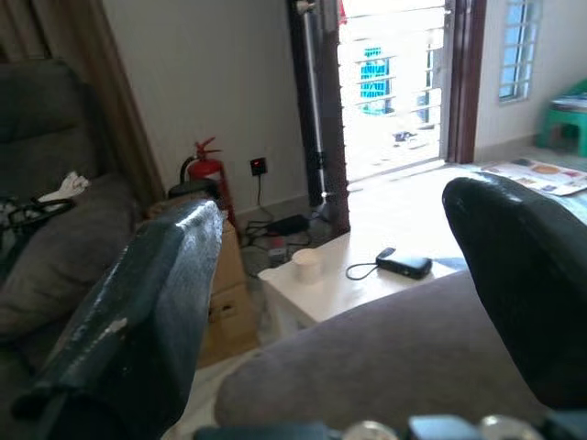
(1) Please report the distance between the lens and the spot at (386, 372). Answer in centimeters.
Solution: around 36 cm
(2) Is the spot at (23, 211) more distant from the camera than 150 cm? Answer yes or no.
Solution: no
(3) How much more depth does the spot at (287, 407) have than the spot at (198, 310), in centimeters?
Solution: around 26 cm
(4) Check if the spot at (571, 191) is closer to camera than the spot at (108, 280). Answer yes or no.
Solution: no
